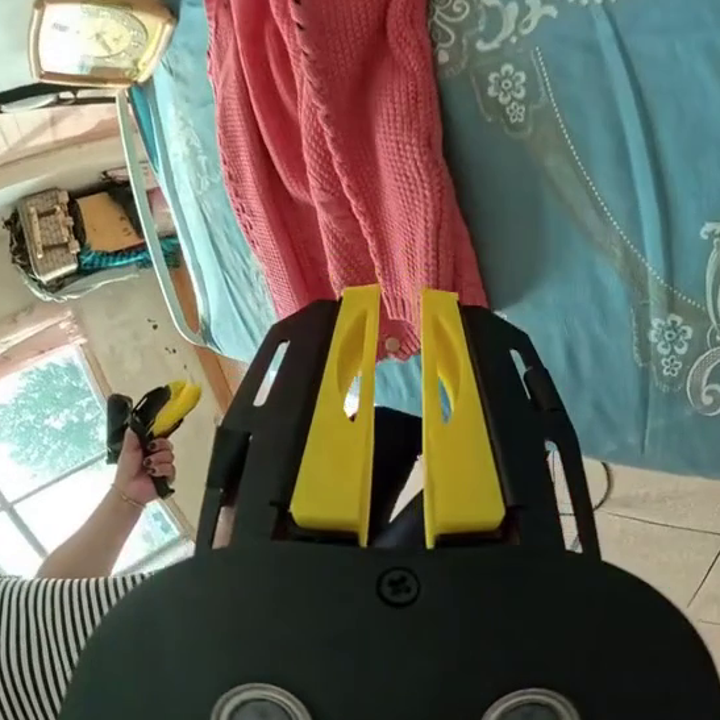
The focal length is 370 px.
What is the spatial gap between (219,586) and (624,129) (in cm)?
29.7

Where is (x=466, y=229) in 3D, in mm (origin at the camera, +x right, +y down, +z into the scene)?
(92, -112, 295)

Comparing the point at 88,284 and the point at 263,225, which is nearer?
the point at 263,225

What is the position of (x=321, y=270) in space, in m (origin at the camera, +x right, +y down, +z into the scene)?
(-0.051, -0.115, 0.464)

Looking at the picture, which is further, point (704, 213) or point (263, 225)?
point (263, 225)

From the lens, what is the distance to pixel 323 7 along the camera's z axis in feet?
0.78

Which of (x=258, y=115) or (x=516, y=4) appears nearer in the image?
(x=516, y=4)

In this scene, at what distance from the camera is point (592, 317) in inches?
10.06

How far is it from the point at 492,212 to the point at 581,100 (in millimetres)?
117

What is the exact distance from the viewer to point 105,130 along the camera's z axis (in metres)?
1.29

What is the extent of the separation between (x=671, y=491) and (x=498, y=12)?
1068mm

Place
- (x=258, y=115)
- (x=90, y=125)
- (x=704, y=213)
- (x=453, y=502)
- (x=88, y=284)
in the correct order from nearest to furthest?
(x=453, y=502), (x=704, y=213), (x=258, y=115), (x=90, y=125), (x=88, y=284)

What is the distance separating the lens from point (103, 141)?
1364mm

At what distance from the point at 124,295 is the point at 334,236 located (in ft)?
9.54

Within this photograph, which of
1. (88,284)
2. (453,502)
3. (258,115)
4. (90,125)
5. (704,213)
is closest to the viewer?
(453,502)

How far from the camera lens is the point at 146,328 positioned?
2.77 meters

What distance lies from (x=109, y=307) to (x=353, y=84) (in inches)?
118.48

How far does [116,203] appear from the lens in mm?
1874

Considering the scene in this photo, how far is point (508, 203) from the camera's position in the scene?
0.865 ft

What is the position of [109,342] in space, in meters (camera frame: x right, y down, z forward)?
(-2.010, -0.068, 2.598)

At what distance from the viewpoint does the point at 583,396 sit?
29.0 centimetres

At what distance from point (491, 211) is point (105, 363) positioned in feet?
10.43

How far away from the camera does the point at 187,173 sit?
2.300ft
